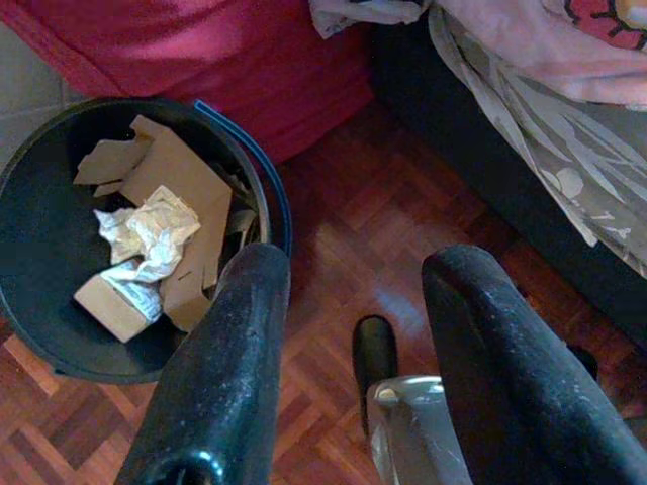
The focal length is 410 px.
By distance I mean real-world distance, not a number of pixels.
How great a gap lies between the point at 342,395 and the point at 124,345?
1.127 feet

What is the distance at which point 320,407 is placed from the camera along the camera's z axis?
2.157ft

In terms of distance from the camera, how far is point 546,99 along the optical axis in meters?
0.351

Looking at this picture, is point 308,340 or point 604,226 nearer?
point 604,226

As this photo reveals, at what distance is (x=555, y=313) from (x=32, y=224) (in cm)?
73.9

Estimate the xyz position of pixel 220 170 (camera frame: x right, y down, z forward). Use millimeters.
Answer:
(-119, -83, 470)

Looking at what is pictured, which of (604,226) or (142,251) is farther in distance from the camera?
(142,251)

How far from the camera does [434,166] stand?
68.0 centimetres

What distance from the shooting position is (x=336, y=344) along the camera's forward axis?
667 millimetres

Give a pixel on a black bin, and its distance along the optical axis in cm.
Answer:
[39,221], 46.0 cm

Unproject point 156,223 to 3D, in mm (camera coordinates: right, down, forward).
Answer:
(-213, -23, 515)

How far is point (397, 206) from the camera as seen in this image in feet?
2.232

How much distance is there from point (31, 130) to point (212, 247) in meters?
0.260

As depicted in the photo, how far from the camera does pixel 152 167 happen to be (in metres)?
0.495

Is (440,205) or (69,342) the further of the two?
(440,205)

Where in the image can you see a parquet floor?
(345, 212)

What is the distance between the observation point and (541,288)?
2.150 feet

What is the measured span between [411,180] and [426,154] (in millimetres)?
51

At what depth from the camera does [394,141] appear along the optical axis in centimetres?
68.7
